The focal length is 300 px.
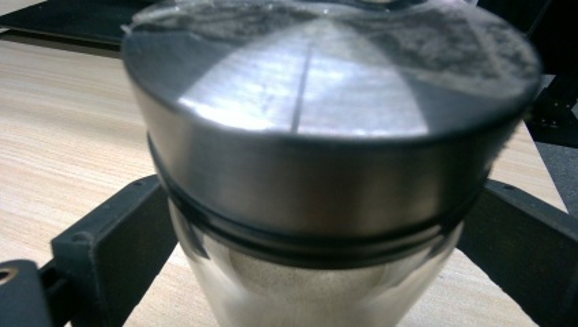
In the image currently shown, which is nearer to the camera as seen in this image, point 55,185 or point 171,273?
point 171,273

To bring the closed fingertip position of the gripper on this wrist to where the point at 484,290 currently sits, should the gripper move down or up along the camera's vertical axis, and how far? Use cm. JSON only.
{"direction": "down", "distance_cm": 5.2}

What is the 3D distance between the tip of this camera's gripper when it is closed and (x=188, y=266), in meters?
0.07

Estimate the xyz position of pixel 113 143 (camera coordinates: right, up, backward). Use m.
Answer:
(-0.113, 0.013, -0.190)

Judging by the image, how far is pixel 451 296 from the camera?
13.2 cm

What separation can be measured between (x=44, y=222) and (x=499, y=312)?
0.718 ft

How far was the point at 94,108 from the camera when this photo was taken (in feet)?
0.71

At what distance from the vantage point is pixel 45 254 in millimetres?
135

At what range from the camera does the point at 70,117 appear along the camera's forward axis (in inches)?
8.16

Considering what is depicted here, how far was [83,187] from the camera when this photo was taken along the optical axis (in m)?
0.17

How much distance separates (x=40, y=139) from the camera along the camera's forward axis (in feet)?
0.62

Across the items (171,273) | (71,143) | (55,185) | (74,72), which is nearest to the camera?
(171,273)

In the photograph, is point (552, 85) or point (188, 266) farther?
point (552, 85)

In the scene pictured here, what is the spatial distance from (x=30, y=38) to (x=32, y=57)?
4.8 centimetres

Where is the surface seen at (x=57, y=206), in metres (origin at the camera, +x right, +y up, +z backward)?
(-0.122, -0.023, -0.155)

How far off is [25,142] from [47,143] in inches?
0.56

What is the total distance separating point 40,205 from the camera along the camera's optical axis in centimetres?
15.6

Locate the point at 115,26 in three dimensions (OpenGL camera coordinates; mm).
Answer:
(-167, 132, -283)

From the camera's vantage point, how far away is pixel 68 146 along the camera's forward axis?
0.615 feet

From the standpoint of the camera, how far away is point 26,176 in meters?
0.17

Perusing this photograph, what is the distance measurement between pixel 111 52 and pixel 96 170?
159 mm

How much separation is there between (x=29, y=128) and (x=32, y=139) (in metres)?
0.01

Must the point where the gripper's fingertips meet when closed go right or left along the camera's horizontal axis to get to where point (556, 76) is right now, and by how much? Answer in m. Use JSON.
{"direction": "right", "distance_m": 1.069}

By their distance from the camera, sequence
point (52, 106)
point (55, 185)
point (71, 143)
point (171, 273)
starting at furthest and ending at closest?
point (52, 106)
point (71, 143)
point (55, 185)
point (171, 273)

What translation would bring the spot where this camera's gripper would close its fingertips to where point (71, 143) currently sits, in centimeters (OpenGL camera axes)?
(-14.8, 1.9, -7.6)

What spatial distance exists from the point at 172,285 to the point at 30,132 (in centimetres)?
15.5

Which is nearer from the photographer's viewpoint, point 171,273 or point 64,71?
point 171,273
